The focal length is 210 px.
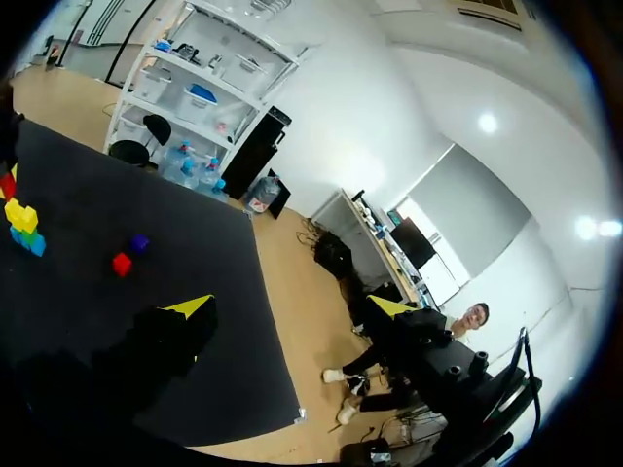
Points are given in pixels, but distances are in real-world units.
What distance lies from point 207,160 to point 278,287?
4.094 feet

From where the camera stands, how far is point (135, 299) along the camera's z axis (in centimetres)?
28.0

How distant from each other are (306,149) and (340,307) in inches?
71.33

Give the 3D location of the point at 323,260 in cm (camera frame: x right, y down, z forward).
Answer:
(30.6, 39.6, 237.8)

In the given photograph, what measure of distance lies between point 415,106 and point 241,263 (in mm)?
2660

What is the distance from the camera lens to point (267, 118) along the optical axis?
175.0 centimetres

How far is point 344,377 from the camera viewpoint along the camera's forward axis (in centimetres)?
133.7

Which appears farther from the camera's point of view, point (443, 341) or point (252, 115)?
point (252, 115)

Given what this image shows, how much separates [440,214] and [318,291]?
190.8 cm

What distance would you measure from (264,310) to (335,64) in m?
2.190

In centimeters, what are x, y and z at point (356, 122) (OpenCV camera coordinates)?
(67.3, -118.8, 205.7)

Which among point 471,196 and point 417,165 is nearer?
point 471,196

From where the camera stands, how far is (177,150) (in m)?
1.274

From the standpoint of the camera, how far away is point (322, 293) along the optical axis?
80.92 inches

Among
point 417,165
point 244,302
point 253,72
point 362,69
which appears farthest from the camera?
point 417,165

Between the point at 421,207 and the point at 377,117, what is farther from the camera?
the point at 421,207

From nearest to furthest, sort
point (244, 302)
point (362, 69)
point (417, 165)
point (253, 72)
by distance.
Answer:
point (244, 302) → point (253, 72) → point (362, 69) → point (417, 165)

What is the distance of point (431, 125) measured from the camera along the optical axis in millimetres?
2110

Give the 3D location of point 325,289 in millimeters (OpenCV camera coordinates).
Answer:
(304, 683, 2146)

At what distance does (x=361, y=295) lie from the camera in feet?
8.479

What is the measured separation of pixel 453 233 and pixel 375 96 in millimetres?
1915

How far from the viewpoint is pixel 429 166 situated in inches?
100.80

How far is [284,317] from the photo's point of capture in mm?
1518
